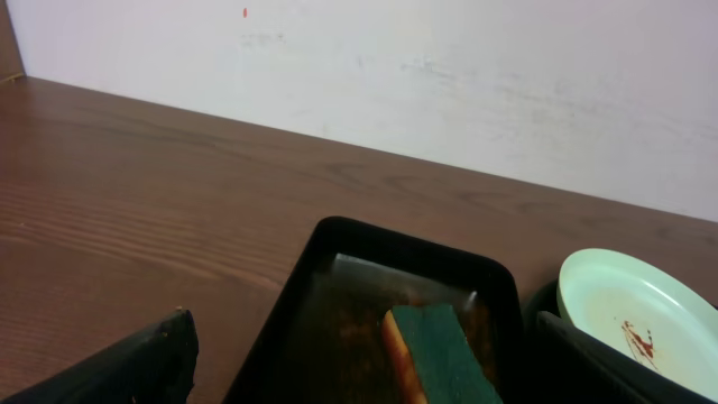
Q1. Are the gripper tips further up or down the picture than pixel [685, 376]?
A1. up

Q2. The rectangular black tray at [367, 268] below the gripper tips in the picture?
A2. no

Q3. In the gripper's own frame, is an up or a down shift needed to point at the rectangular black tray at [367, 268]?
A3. down

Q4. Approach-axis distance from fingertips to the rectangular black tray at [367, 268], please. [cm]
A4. 22.2 centimeters

